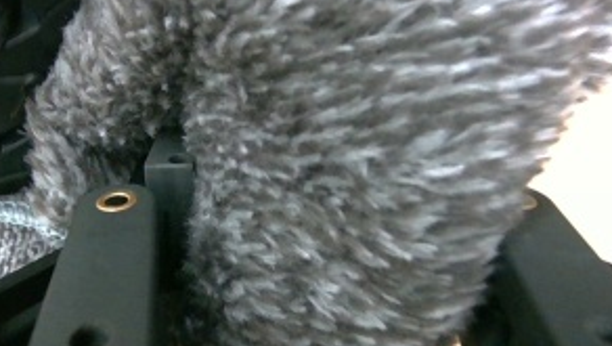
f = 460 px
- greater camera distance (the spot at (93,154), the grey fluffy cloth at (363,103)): The spot at (93,154).
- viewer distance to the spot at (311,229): 2.7 inches.
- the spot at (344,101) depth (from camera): 2.4 inches.
